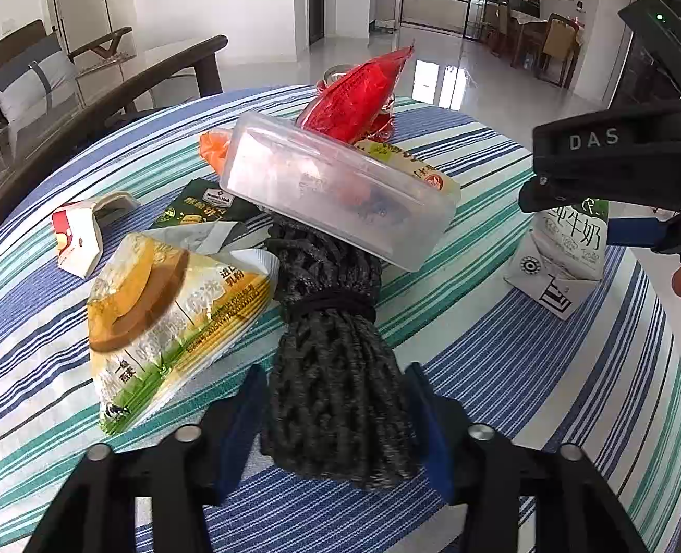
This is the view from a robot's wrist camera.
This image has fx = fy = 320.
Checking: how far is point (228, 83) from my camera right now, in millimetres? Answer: 1741 mm
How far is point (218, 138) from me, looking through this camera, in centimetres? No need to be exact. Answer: 18 cm
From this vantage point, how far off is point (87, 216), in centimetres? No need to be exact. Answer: 17 cm
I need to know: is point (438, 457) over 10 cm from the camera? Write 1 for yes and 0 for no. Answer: 0
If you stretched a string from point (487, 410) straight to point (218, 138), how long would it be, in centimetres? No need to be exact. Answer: 21 cm
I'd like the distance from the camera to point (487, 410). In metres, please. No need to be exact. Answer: 0.12 m
